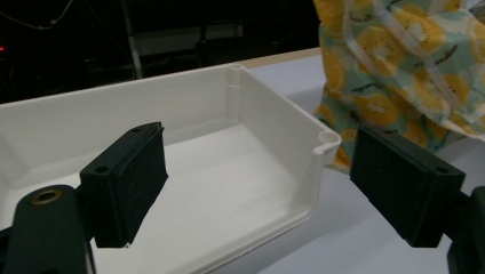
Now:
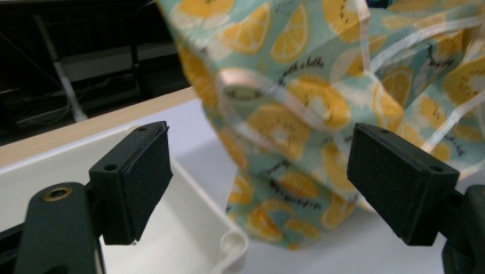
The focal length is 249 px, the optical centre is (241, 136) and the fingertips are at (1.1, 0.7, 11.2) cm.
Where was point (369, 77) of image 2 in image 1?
[464, 12]
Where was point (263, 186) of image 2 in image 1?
[344, 116]
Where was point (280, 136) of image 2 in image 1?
[380, 54]
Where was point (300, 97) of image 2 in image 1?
[402, 22]
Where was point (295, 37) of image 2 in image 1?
out of view
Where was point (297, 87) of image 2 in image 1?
[401, 14]
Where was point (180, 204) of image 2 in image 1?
[266, 126]
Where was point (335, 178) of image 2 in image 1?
[423, 97]
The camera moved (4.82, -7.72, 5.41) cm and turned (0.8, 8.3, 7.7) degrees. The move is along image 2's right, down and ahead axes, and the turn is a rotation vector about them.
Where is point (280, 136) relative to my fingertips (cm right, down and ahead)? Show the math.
Same point in image 1: (380, 54)
Lens distortion: small
Without the rotation = (380, 54) rotated by (-0.8, -8.3, -7.7) degrees = (325, 48)
Parallax in y = 48 - 136 = -88 px
Pixels from centre = 48 - 136 = -88 px
Depth = (focal length · move down - pixels from centre · move ahead) / parallax = (249 · (-7.72) - (-88) · 5.41) / (-88) = (-1922.28 - (-476.08)) / (-88) = -1446.2 / (-88) = 16.4 cm
Right of the camera = (x - centre x) · depth / focal length = (280 - 241) · 16.4 / 249 = 2.6 cm
Down from the camera = (y - centre y) · depth / focal length = (136 - 136) · 16.4 / 249 = 0.0 cm
Offset = (right, down, depth) - fingertips = (2.6, 0.0, 16.4) - (1.1, 0.7, 11.2) = (1.5, -0.7, 5.2) cm
If I closed now, would that point be between the fingertips? no
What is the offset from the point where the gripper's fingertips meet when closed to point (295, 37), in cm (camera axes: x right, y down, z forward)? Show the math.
Same point in image 1: out of view, so can't triangulate
Depth ≈ 14.2 cm
Right of the camera = (x - centre x) · depth / focal length = (295 - 241) · 14.2 / 249 = 3.1 cm
Down from the camera = (y - centre y) · depth / focal length = (37 - 136) · 14.2 / 249 = -5.6 cm
Offset = (right, down, depth) - fingertips = (3.1, -5.6, 14.2) - (1.1, 0.7, 11.2) = (2.0, -6.3, 3.0) cm
If I closed now, would that point be between the fingertips? no
